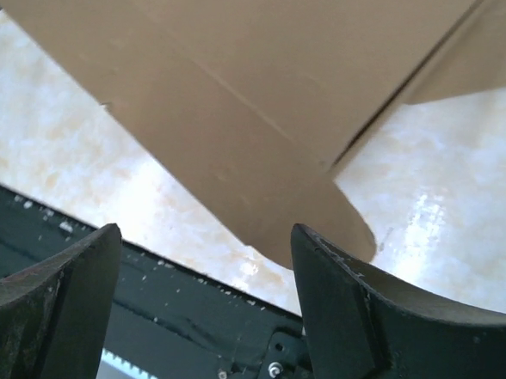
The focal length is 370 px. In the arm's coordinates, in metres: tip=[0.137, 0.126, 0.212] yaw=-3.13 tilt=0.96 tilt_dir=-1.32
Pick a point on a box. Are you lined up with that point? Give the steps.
Box: at (213, 104)
Spot straight below the gripper: (281, 213)
Offset right in the picture ≈ -0.014 m
Offset up in the picture ≈ 0.065 m
Picture right, in the arm's axes = (cos(yaw), sin(yaw)) = (cos(-3.13), sin(-3.13)) = (-1.000, -0.012)
Picture up, in the arm's axes = (-sin(yaw), cos(yaw)) = (0.012, -1.000)
Move = offset right × picture right + offset up × picture up = -0.014 × (-1.000, -0.012) + 0.065 × (0.012, -1.000) = (0.015, -0.065) m
Goal = tip + move = (0.137, 0.126) + (0.015, -0.065) = (0.152, 0.061) m
Distance to move = √(0.015² + (-0.065)²) = 0.067 m
Lined up (within 0.02 m)? 0.067 ≥ 0.02, so no
